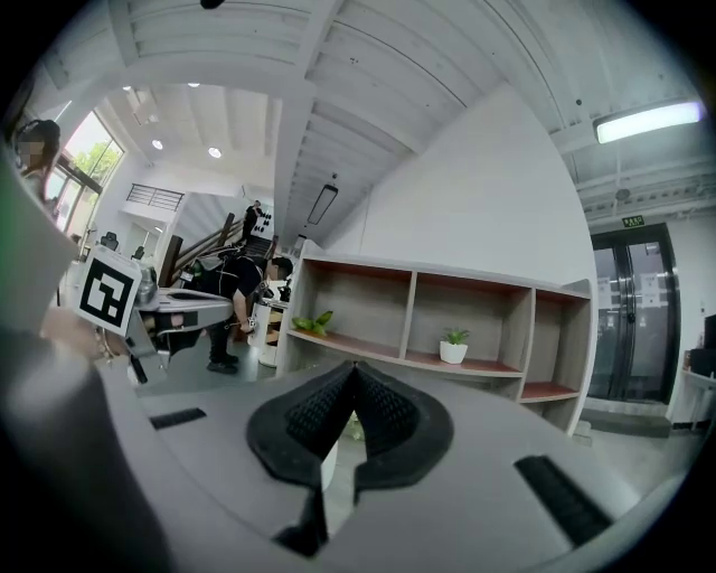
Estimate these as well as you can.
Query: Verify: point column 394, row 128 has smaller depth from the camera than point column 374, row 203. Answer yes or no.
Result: yes
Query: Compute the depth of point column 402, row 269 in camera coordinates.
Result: roughly 39.4 cm
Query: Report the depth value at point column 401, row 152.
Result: roughly 162.6 cm
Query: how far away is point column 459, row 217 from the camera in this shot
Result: roughly 87.6 cm
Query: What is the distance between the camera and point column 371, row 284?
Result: roughly 53.9 cm
